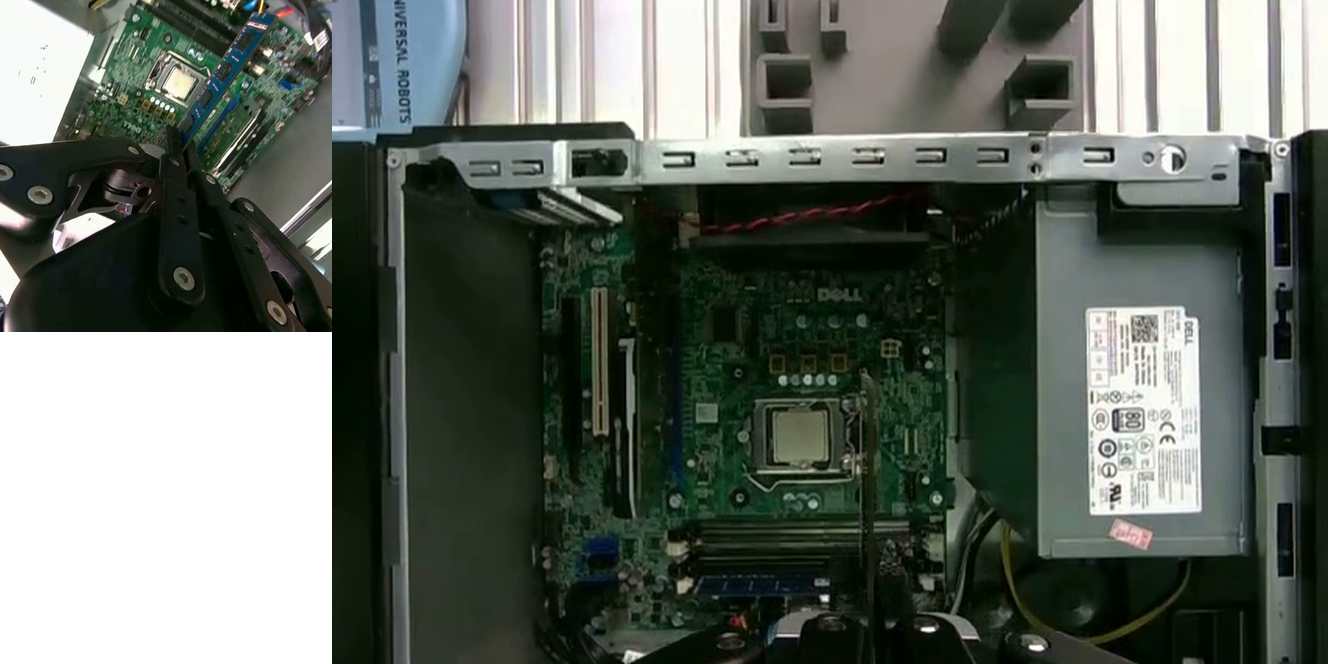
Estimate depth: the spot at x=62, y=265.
62 millimetres
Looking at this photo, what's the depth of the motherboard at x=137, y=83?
347 millimetres
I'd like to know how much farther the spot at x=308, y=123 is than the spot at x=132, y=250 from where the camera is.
265 millimetres
